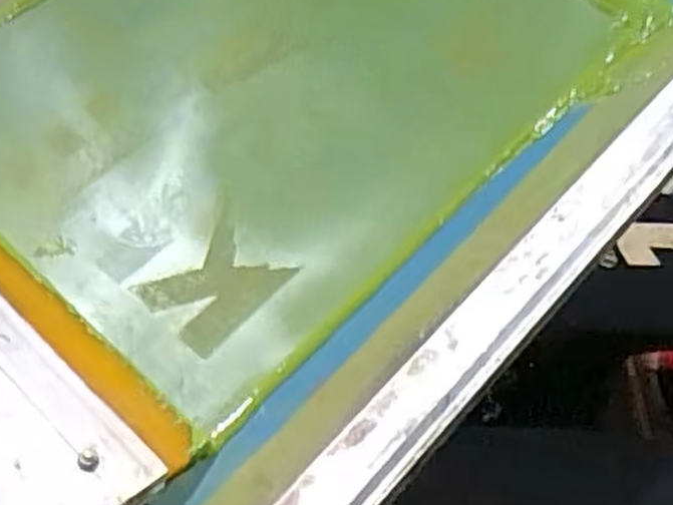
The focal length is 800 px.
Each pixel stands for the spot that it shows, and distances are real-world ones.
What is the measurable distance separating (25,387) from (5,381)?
0.034 ft

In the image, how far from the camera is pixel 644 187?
0.462 metres

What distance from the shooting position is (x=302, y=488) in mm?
371

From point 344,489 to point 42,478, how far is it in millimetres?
137

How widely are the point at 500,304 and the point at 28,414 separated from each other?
0.242m

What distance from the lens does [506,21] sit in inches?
24.15

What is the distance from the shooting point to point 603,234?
1.470 feet

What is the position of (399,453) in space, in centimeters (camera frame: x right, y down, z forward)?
(2.9, 9.4, 38.1)

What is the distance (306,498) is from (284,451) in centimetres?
4.3

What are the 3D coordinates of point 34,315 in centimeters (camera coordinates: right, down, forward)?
(-16.6, 3.4, 43.2)

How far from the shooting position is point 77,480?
14.33 inches

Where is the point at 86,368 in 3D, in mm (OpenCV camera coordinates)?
(-131, 60, 414)

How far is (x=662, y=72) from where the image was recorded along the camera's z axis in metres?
0.533

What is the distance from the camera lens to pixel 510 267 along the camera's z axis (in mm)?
432

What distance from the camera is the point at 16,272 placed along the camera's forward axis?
0.454 meters

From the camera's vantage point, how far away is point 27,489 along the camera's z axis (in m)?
0.355
